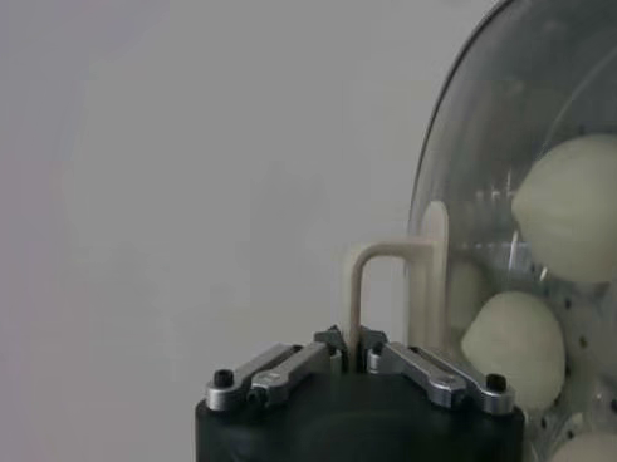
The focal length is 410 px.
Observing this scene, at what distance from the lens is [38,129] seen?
1.576 ft

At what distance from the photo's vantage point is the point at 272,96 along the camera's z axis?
0.473m

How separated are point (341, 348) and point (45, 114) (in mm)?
456

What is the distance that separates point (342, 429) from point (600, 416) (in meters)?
0.164

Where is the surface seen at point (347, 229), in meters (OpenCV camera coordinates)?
(0.047, -0.002, 0.489)

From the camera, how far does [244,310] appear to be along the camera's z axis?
1.620ft

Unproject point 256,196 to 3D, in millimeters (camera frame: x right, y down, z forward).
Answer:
(-60, -40, 488)

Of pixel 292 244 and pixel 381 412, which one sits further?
pixel 292 244

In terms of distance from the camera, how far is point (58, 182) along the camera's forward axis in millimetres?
483

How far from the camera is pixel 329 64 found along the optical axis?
47.3 centimetres

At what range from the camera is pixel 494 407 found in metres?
0.143

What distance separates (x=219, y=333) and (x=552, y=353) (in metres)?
0.365

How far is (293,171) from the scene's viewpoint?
19.04 inches

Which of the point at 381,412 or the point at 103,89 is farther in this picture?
the point at 103,89

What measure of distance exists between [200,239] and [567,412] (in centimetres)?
38.9

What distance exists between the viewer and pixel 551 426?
0.246m

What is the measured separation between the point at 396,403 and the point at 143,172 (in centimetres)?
41.6

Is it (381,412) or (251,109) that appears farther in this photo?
(251,109)

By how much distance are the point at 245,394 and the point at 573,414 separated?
19.5 cm

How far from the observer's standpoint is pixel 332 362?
20.0cm

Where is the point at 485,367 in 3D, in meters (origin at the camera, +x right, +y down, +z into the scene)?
(0.111, 0.085, 0.251)
